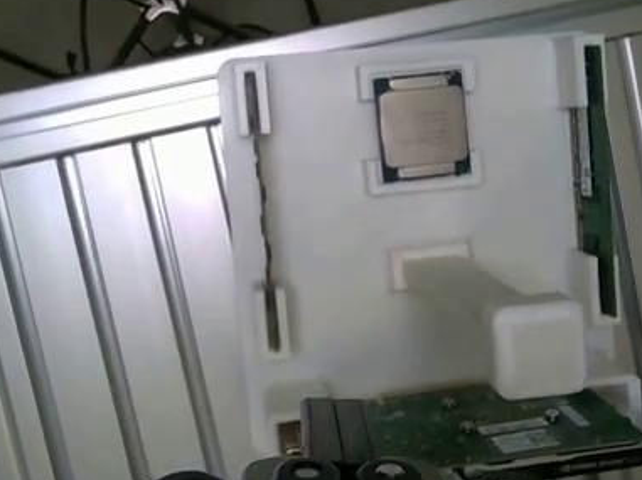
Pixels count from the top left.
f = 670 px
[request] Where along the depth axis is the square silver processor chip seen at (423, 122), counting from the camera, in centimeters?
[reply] It's 32.7 centimeters away.
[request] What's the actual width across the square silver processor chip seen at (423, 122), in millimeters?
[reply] Approximately 43 millimeters.
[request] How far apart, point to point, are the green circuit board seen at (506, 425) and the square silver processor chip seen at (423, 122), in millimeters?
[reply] Approximately 145 millimeters.
